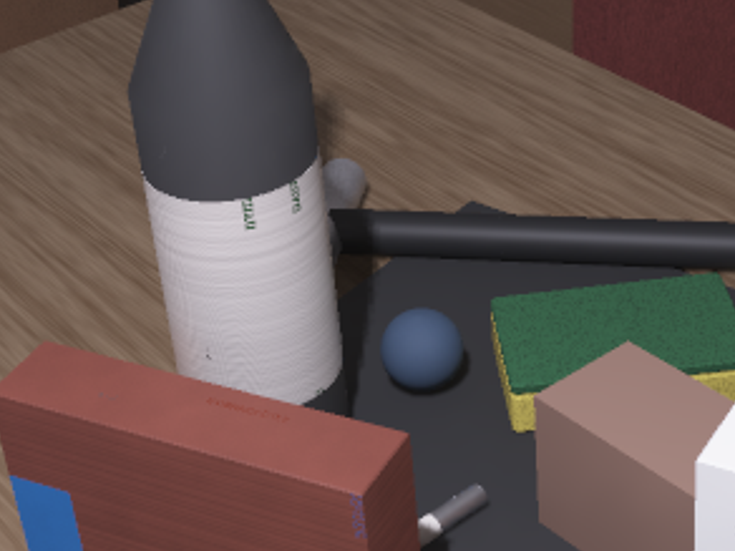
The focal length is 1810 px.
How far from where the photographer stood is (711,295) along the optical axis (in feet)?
2.83

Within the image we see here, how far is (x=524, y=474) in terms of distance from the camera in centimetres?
81.0

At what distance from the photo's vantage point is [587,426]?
72.5cm

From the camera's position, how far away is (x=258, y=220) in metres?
0.74

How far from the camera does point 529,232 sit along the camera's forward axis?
941 millimetres

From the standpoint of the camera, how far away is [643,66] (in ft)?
7.35

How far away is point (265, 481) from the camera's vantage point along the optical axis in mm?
673
